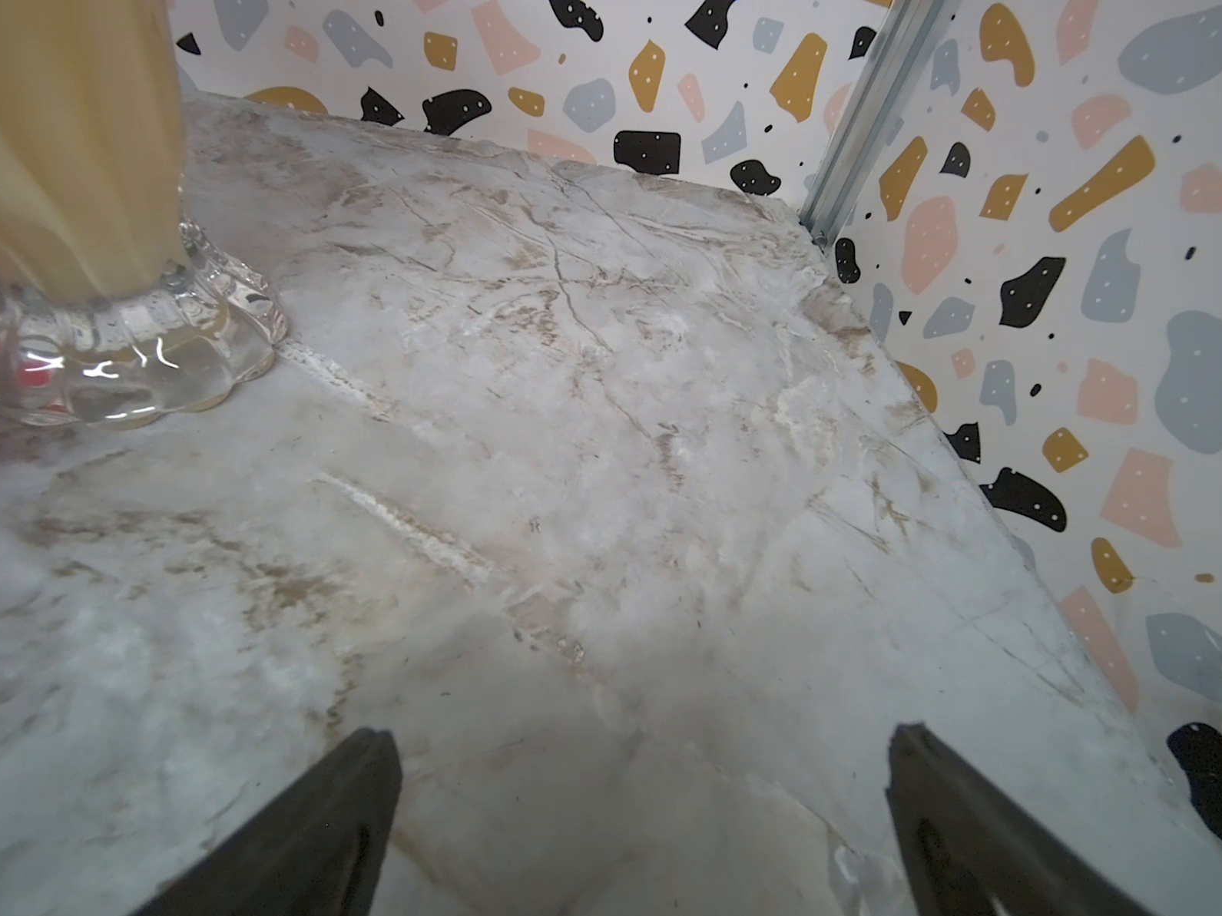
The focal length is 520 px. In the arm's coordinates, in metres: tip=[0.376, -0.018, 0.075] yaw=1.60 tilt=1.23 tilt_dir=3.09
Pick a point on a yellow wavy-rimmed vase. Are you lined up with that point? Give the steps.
Yellow wavy-rimmed vase: at (61, 144)
Spot straight below the gripper: (594, 828)
Gap right in the image ~ -0.150 m
Gap up in the image ~ 0.104 m
Image right, in the arm's axes = (cos(yaw), sin(yaw)) = (cos(1.60), sin(1.60)) = (-0.029, 1.000)
Image up, in the arm's axes = (-sin(yaw), cos(yaw)) = (-1.000, -0.029)
Move = gap right * image right + gap up * image up = -0.150 * (-0.029, 1.000) + 0.104 * (-1.000, -0.029) = (-0.100, -0.153) m
New position = tip + move = (0.376, -0.018) + (-0.100, -0.153) = (0.276, -0.171) m
Distance to move = sqrt((-0.100)**2 + (-0.153)**2) = 0.183 m
Lined up (within 0.02 m)? 0.183 >= 0.02, so no
